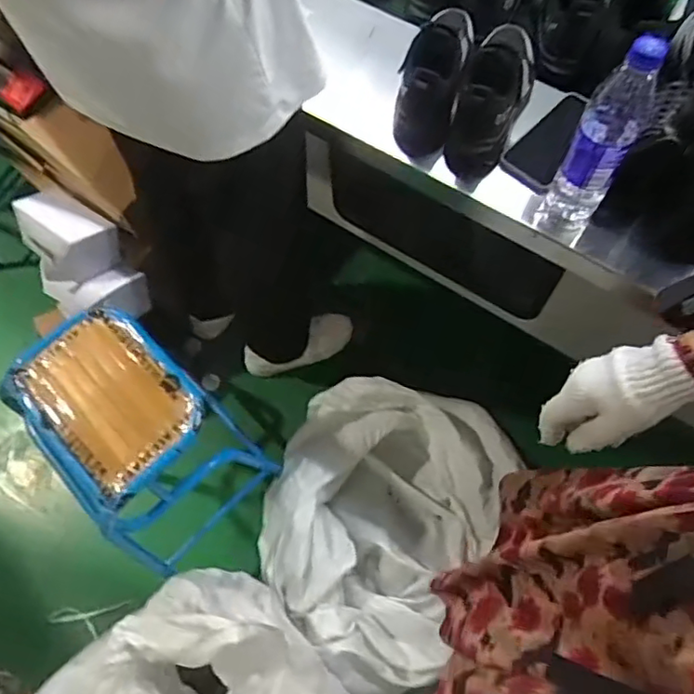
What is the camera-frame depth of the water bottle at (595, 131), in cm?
64.8
